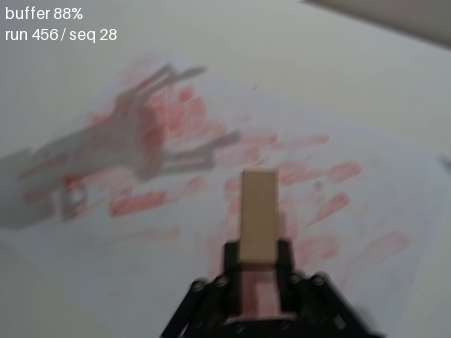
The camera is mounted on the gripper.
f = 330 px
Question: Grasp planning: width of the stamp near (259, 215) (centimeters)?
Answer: 1.9 cm

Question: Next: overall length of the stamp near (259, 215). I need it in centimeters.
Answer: 4.9 cm

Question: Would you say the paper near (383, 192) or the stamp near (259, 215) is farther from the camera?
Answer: the paper

